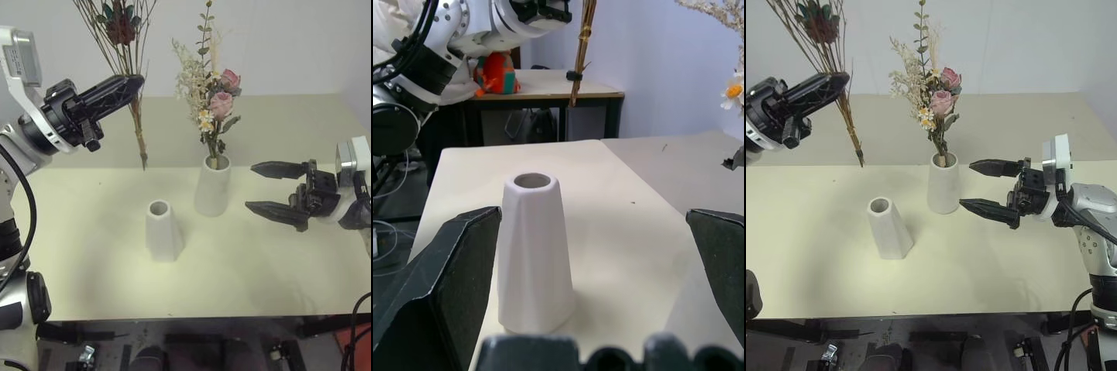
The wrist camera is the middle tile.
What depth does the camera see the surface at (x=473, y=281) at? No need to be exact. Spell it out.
Eight centimetres

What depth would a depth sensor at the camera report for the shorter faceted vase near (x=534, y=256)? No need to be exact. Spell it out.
Twenty-five centimetres

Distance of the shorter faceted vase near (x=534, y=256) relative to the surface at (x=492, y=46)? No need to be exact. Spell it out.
Twenty-five centimetres

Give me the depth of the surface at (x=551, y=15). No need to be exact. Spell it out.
Twenty-nine centimetres

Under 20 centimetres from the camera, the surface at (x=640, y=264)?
No

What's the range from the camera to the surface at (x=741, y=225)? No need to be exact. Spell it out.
Seven centimetres

